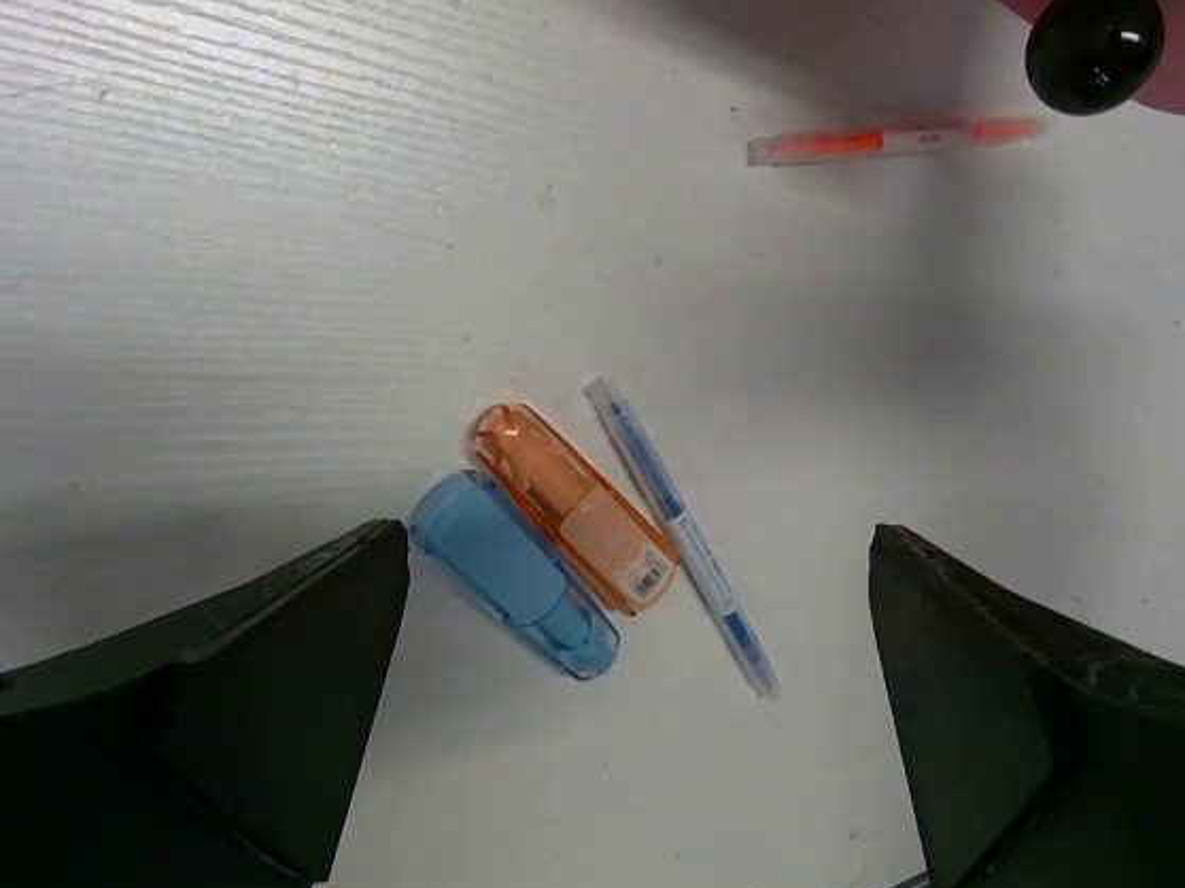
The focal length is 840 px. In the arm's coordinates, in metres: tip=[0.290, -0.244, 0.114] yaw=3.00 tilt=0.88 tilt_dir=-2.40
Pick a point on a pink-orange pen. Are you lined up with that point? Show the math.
Pink-orange pen: at (799, 147)
Going straight down, the gripper lands at: (424, 438)
Offset right in the image: about 0.128 m
Offset up in the image: about 0.082 m
Image right, in the arm's axes = (cos(yaw), sin(yaw)) = (cos(3.00), sin(3.00)) = (-0.990, 0.141)
Image up, in the arm's axes = (-sin(yaw), cos(yaw)) = (-0.141, -0.990)
Move = offset right * image right + offset up * image up = 0.128 * (-0.990, 0.141) + 0.082 * (-0.141, -0.990) = (-0.138, -0.063) m
New position = tip + move = (0.290, -0.244) + (-0.138, -0.063) = (0.152, -0.307) m
Length of the move = sqrt((-0.138)^2 + (-0.063)^2) = 0.152 m
Lined up (within 0.02 m)? 0.152 >= 0.02, so no
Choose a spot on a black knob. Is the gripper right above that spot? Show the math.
Black knob: at (1096, 41)
Going straight down, the gripper lands at: (424, 438)
Offset right in the image: about 0.129 m
Offset up in the image: about 0.098 m
Image right, in the arm's axes = (cos(yaw), sin(yaw)) = (cos(3.00), sin(3.00)) = (-0.990, 0.141)
Image up, in the arm's axes = (-sin(yaw), cos(yaw)) = (-0.141, -0.990)
Move = offset right * image right + offset up * image up = 0.129 * (-0.990, 0.141) + 0.098 * (-0.141, -0.990) = (-0.142, -0.079) m
New position = tip + move = (0.290, -0.244) + (-0.142, -0.079) = (0.148, -0.323) m
Length of the move = sqrt((-0.142)^2 + (-0.079)^2) = 0.162 m
Lined up (within 0.02 m)? 0.162 >= 0.02, so no
